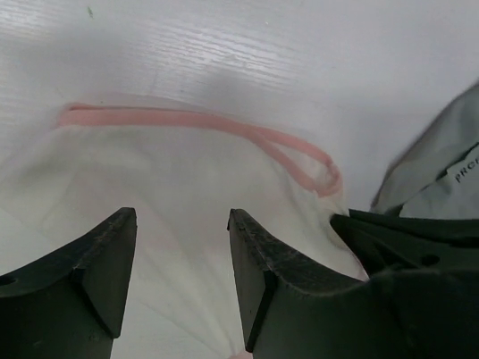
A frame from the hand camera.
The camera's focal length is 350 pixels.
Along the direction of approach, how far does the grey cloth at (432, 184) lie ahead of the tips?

approximately 10.5 cm

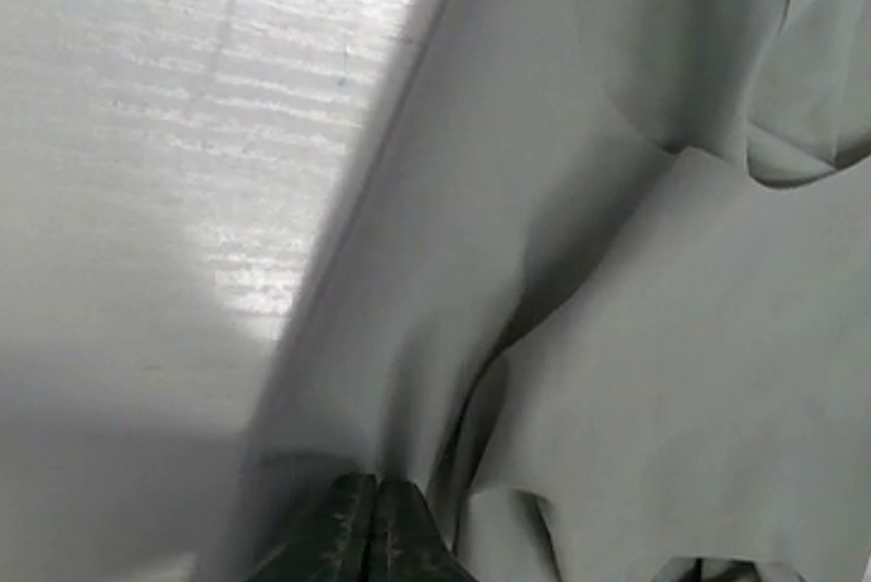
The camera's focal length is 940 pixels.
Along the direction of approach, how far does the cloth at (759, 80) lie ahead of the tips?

approximately 5.6 cm

